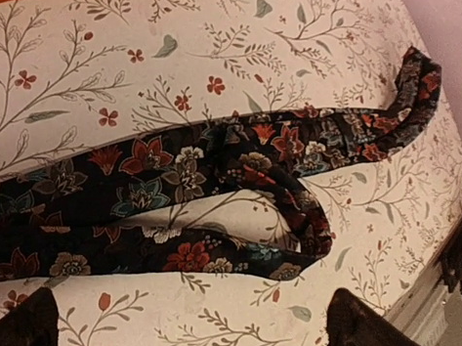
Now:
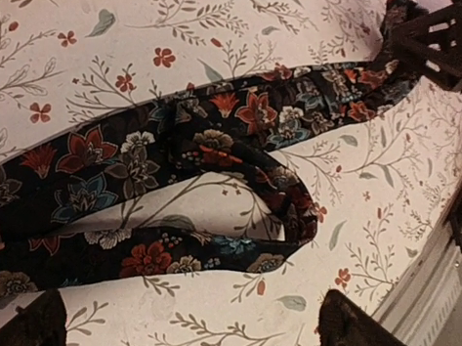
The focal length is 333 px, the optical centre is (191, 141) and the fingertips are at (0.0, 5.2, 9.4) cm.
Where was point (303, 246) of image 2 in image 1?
[316, 262]
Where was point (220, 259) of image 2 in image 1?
[248, 264]
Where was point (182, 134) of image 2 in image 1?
[229, 153]
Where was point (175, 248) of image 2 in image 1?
[214, 250]
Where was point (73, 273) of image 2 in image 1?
[125, 261]
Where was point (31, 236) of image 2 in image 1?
[93, 224]
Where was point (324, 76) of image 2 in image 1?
[345, 119]
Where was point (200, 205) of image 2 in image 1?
[234, 217]
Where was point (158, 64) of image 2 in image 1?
[211, 91]
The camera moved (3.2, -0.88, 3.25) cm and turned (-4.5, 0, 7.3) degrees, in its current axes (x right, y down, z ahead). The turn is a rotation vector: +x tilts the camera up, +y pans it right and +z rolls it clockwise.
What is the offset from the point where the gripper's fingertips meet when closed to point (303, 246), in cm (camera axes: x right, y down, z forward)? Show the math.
Match in image 1: (316, 262)
Lens distortion: too large to triangulate
Depth: about 23.6 cm
Right of the camera: about 8.5 cm
Down from the camera: about 8.1 cm
From the fingertips = (right, down, depth) - fingertips = (8.5, 8.1, 23.6) - (0.0, 5.2, 9.4) = (8.5, 2.9, 14.2) cm
Between the fingers? no
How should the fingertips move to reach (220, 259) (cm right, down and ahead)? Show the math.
Match in image 1: (248, 264)
Lens distortion: too large to triangulate
Depth: about 18.7 cm
Right of the camera: about 1.7 cm
Down from the camera: about 6.9 cm
From the fingertips = (right, down, depth) - fingertips = (1.7, 6.9, 18.7) - (0.0, 5.2, 9.4) = (1.7, 1.7, 9.3) cm
Between the fingers? no
